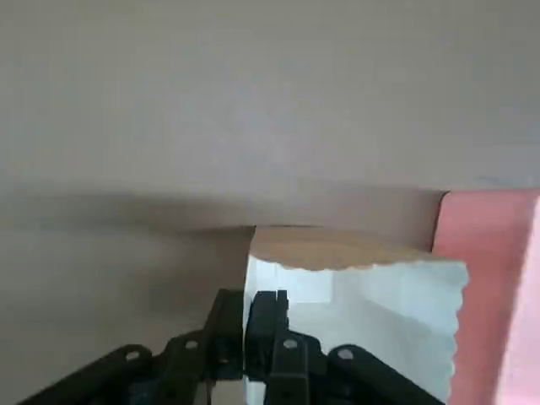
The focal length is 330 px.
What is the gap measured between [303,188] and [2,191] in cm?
23.2

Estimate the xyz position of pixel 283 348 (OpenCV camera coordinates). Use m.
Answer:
(0.003, 0.044, 0.100)

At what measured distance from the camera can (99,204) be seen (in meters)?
0.255

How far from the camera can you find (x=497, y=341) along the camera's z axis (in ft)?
0.720

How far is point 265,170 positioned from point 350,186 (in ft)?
0.253

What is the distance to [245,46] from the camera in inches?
10.30

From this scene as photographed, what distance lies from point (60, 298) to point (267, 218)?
17.6cm

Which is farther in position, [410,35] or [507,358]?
[410,35]

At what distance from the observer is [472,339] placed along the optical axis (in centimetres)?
24.1

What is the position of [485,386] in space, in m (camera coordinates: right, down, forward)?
(0.147, 0.125, 0.224)

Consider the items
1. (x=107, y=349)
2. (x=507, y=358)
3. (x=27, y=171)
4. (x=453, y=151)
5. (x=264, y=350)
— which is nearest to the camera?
(x=264, y=350)

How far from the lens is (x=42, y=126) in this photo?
0.243 meters

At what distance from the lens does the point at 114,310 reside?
0.867ft

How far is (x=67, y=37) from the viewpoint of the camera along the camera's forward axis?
0.240 metres

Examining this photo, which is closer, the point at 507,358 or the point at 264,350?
the point at 264,350

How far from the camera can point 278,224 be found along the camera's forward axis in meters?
0.281

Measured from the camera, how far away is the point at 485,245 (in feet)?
0.793

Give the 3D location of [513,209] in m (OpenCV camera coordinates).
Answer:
(0.166, 0.003, 0.223)

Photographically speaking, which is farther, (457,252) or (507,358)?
(457,252)

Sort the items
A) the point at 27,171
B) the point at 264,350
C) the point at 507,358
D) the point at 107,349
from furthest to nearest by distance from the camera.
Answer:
the point at 107,349
the point at 27,171
the point at 507,358
the point at 264,350

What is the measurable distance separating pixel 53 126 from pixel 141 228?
0.326 feet

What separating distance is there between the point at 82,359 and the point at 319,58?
12.42 inches
